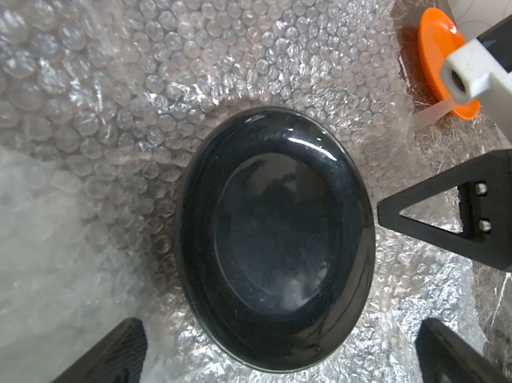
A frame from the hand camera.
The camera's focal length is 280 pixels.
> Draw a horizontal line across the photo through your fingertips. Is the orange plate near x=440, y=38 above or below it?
The orange plate near x=440, y=38 appears above the fingertips in the photo.
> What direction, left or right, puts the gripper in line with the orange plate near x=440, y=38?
Right!
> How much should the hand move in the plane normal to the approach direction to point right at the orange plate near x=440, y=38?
You'd move 8.8 in right and 3.0 in up.
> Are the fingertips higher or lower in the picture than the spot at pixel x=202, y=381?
The fingertips are higher in the picture.
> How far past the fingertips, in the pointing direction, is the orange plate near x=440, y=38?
14.3 in in the pointing direction.
